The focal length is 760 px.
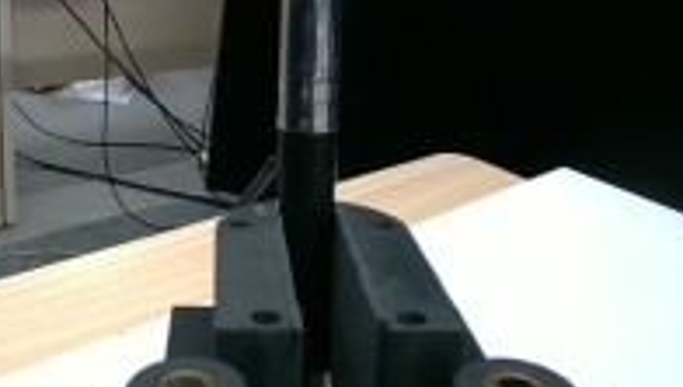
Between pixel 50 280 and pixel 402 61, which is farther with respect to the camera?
pixel 402 61

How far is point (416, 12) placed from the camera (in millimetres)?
1361

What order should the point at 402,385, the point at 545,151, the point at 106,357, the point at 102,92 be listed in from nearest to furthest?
the point at 402,385 < the point at 106,357 < the point at 545,151 < the point at 102,92

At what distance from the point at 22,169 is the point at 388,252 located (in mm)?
2007

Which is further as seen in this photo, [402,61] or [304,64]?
[402,61]

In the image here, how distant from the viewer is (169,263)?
1.373ft

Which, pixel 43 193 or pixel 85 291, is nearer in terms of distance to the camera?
pixel 85 291

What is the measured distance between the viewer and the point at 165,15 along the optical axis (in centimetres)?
167.3

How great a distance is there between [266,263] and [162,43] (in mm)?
1694

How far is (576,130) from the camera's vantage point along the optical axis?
1.226 metres

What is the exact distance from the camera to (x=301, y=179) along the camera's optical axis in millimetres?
113

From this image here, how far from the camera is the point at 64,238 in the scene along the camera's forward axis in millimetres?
1652

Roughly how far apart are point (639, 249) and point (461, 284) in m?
0.150

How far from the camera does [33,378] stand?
28.2 cm

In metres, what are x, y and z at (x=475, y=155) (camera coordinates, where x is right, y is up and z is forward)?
(0.227, 0.065, 1.351)

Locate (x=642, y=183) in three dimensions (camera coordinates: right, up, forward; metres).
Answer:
(0.438, 0.014, 1.178)

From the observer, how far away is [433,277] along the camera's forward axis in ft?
0.300

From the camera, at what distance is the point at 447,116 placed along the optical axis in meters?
1.366

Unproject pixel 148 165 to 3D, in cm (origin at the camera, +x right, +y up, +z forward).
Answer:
(-52.7, 7.6, 201.0)

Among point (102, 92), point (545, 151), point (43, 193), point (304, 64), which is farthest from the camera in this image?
point (102, 92)

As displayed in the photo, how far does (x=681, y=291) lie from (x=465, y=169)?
0.663ft

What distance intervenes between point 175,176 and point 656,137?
1.212 meters

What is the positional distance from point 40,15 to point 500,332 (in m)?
1.358
